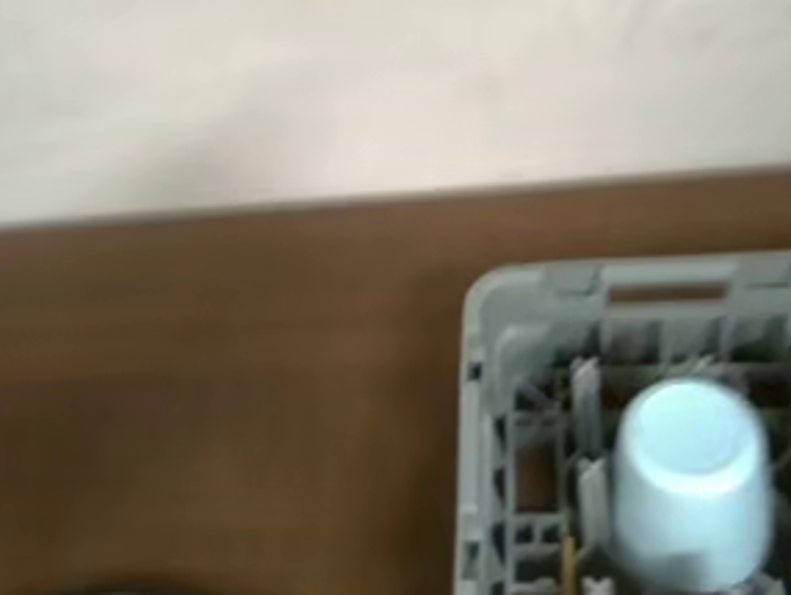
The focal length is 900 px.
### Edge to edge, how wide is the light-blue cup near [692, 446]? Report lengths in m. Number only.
0.06

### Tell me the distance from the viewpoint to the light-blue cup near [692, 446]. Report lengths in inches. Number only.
15

